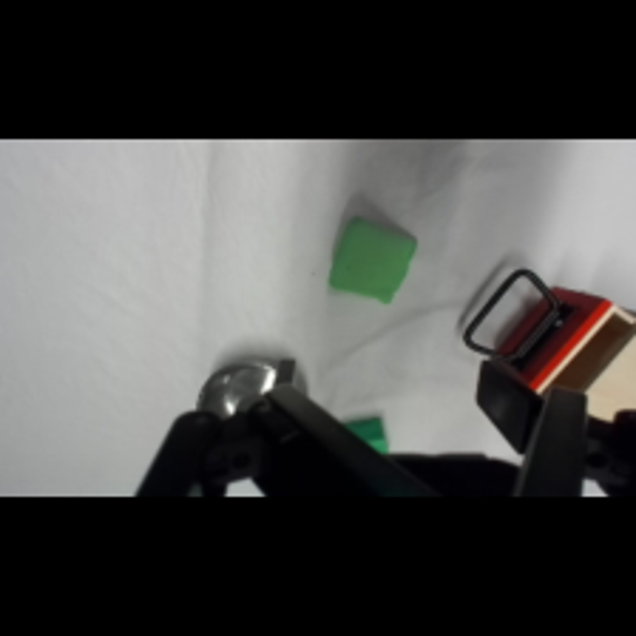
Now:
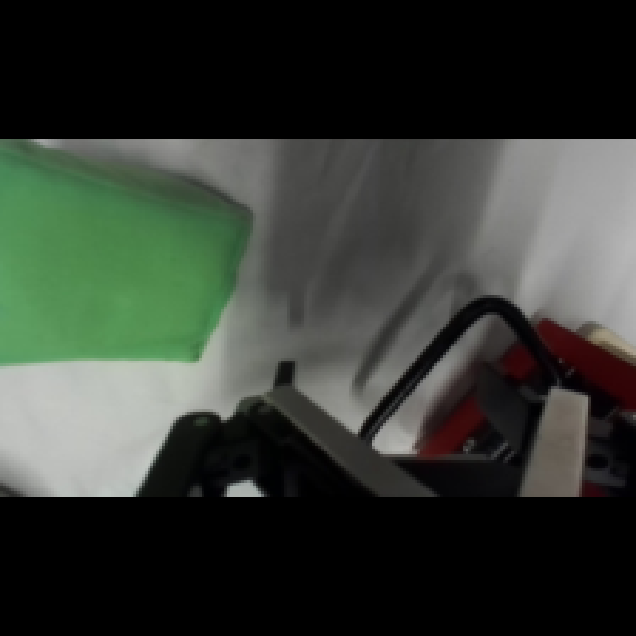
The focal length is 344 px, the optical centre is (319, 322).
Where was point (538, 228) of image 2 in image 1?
[547, 242]
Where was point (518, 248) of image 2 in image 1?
[538, 251]
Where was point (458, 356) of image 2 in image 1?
[512, 305]
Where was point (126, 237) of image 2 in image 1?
[384, 247]
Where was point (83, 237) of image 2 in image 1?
[375, 247]
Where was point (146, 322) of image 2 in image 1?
[381, 280]
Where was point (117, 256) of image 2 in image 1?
[381, 254]
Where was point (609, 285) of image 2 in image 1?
[590, 268]
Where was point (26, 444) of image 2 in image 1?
[306, 346]
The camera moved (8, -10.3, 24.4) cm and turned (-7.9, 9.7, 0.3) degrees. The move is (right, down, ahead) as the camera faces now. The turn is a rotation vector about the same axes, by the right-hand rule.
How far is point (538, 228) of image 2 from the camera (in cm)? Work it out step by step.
Match in image 1: (547, 242)
Lens distortion: small
Corrected for the turn = (547, 242) rotated by (7.9, -9.7, -0.3) degrees = (478, 199)
Disparity in x = 478 − 538 = -60 px
Pixels from centre = 478 − 319 = 159 px
Depth = (focal length × move right − pixels from centre × move ahead) / disparity = (344 × 8 − 159 × 24.4) / (-60) = (2752 − 3879.6) / (-60) = -1127.6 / (-60) = 18.8 cm
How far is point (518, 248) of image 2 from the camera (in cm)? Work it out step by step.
Match in image 1: (538, 251)
Lens distortion: small
Corrected for the turn = (538, 251) rotated by (7.9, -9.7, -0.3) degrees = (469, 207)
Disparity in x = 469 − 518 = -49 px
Pixels from centre = 469 − 319 = 150 px
Depth = (focal length × move right − pixels from centre × move ahead) / disparity = (344 × 8 − 150 × 24.4) / (-49) = (2752 − 3660) / (-49) = -908 / (-49) = 18.5 cm
